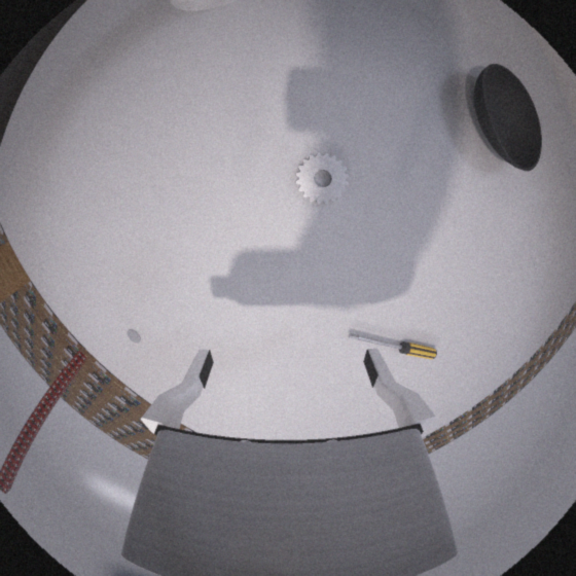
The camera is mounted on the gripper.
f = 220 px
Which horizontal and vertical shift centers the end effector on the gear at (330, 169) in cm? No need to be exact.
right 3 cm and up 11 cm
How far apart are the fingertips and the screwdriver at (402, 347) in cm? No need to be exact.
~15 cm
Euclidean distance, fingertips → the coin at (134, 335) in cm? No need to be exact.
~20 cm
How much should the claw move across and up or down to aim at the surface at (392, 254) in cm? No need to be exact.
right 9 cm and up 5 cm
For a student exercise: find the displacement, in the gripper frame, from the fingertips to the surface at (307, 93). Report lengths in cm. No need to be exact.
right 1 cm, up 17 cm and forward 7 cm
